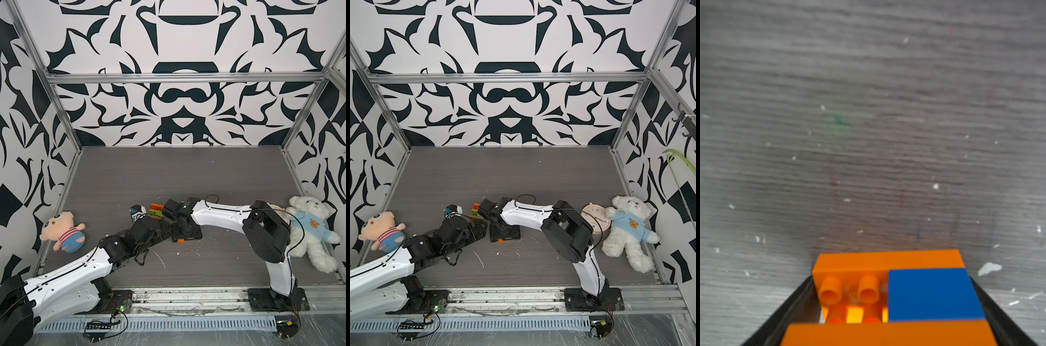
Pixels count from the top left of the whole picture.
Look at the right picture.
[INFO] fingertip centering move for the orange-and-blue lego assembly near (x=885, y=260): left 0.4 cm, up 2.0 cm
